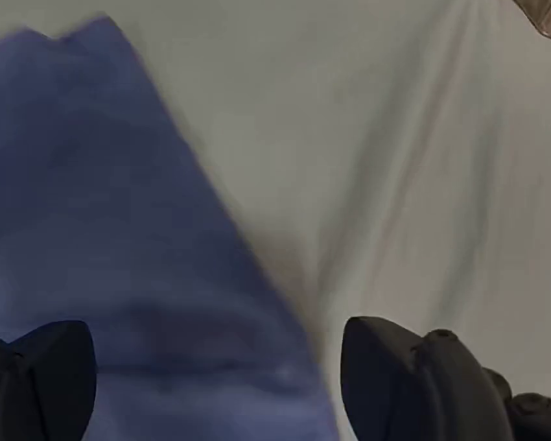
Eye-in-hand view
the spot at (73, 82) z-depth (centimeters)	16
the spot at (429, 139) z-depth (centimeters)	18
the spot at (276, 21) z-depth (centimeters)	20
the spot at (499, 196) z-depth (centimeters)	18
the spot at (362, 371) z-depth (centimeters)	11
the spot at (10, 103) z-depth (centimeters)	15
